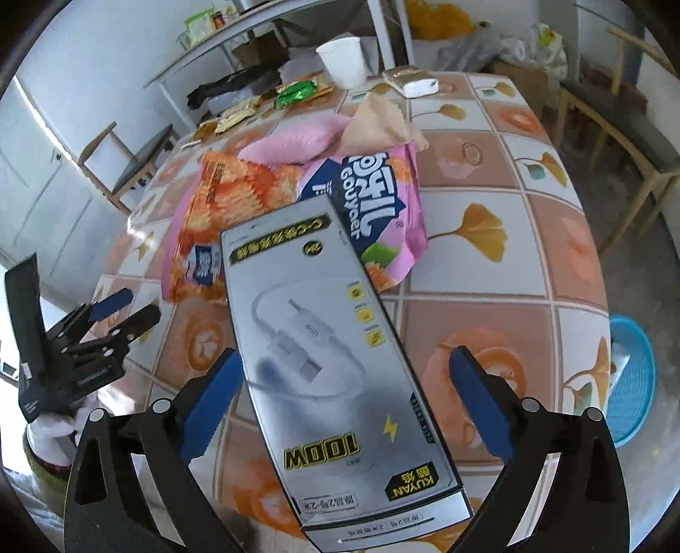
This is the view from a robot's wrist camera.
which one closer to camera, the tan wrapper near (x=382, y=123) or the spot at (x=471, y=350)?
the spot at (x=471, y=350)

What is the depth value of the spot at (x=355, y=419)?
~10.2 centimetres

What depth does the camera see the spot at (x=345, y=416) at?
~10.3 centimetres

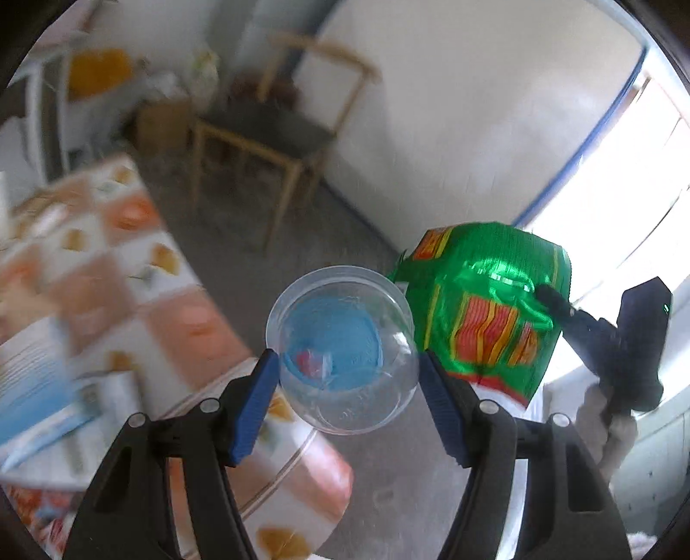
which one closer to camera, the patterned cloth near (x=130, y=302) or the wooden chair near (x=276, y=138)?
the patterned cloth

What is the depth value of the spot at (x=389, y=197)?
~115.3 centimetres

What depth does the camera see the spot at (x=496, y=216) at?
~90.6 centimetres

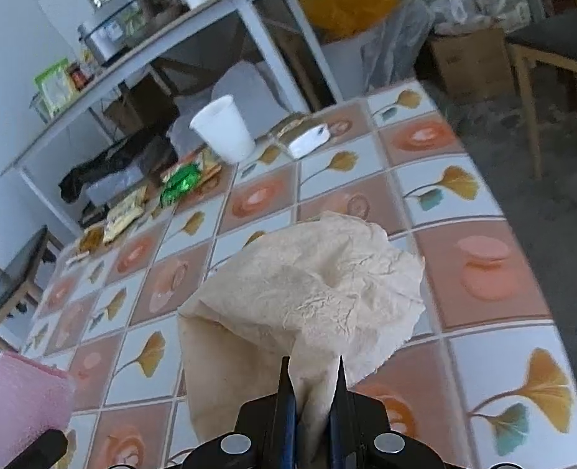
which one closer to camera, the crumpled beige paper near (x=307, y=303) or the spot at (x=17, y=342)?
the crumpled beige paper near (x=307, y=303)

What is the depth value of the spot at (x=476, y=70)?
~120.6 centimetres

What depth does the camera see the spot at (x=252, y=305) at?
~11.6 centimetres

